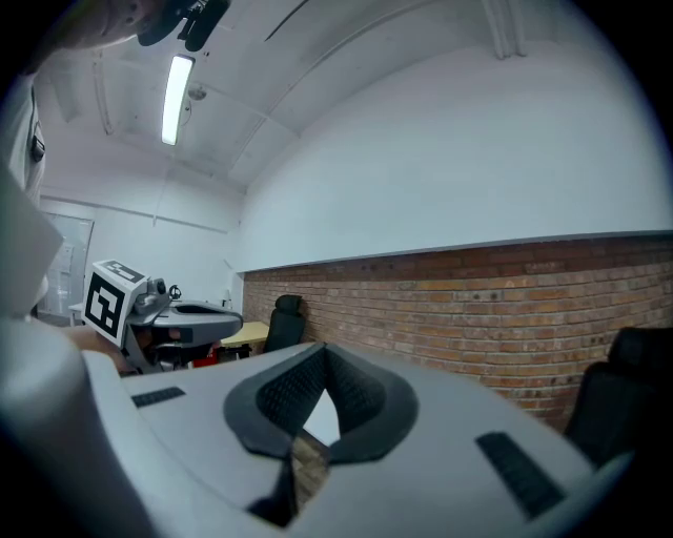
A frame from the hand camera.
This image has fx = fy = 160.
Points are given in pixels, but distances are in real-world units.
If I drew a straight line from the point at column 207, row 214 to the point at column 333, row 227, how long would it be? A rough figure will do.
97 inches
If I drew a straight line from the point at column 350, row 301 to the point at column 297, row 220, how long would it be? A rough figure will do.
33 inches
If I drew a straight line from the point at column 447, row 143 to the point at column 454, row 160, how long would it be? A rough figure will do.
5 inches
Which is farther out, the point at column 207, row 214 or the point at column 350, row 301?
the point at column 207, row 214
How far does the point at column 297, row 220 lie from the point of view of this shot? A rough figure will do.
54 inches
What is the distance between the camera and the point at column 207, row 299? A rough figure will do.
85 inches
